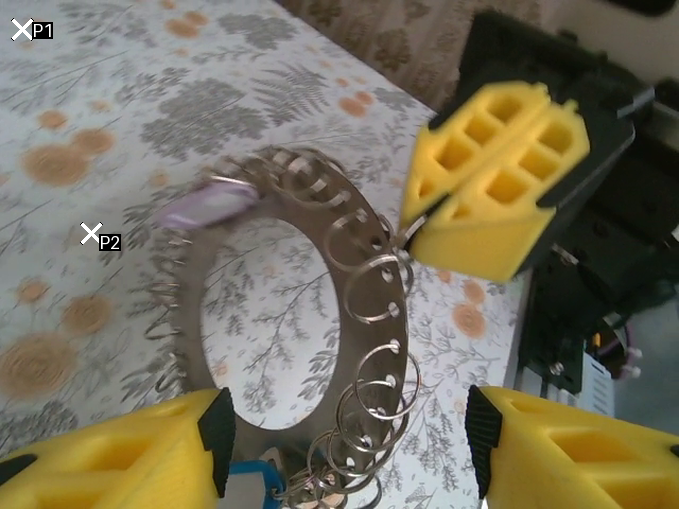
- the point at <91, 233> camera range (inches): 12.4
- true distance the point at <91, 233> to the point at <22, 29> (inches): 10.5
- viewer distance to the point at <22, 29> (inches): 16.3
